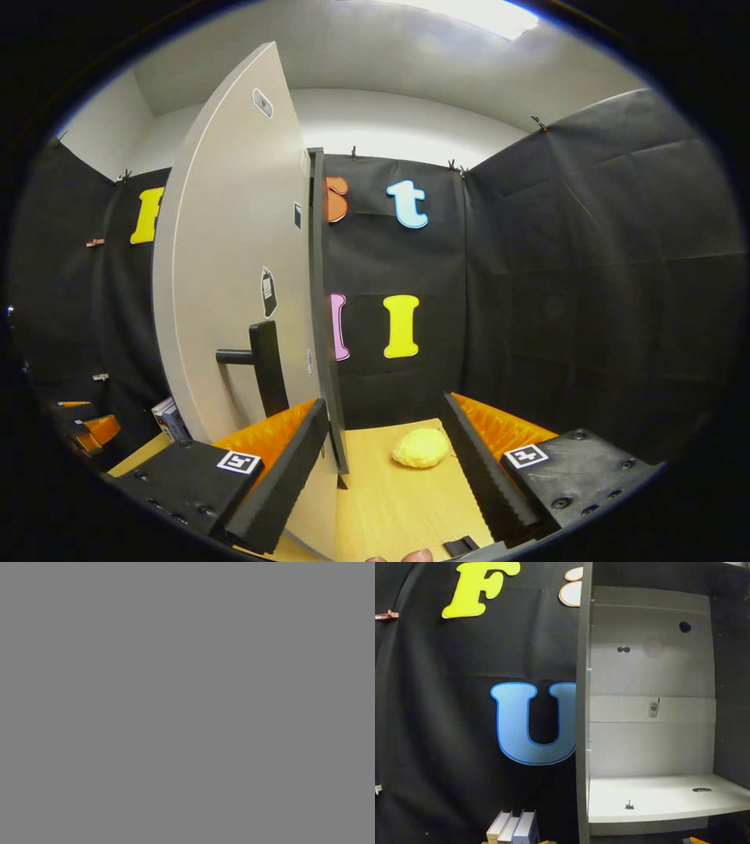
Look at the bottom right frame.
Query: Tell me the distance from the viewpoint to the spot at (651, 646). Measure in mm. Tell me briefly.
Result: Around 664 mm.
Query: In terms of distance to the camera, which is greater: the spot at (743, 733) or the cabinet @ (660, 750)? Tell me briefly.
Result: My answer is the cabinet @ (660, 750).
Query: What is the depth value of the spot at (536, 686)? Measure in mm. Tell me briefly.
Result: Somewhere near 835 mm.
Query: Length of the straight line joining the spot at (490, 765) and the cabinet @ (660, 750)? Measure in mm. Tell me briefly.
Result: My estimate is 540 mm.
Query: Estimate how far the spot at (651, 646) lies from the books @ (509, 830) in the physical scene. Measure in mm. Tell me briefly.
Result: 627 mm or so.
Query: Judging from the image, how far is the spot at (543, 780) from the spot at (404, 638)? Measure in mm. Tell me briefly.
Result: 791 mm or so.
Query: By how much does the camera's distance to the spot at (490, 765) exceed its distance to the books @ (509, 830)? Measure in mm. Tell me briefly.
Result: My estimate is 328 mm.
Query: What's the range from the camera to the spot at (543, 780)? Measure in mm. Tell me briefly.
Result: 802 mm, roughly.
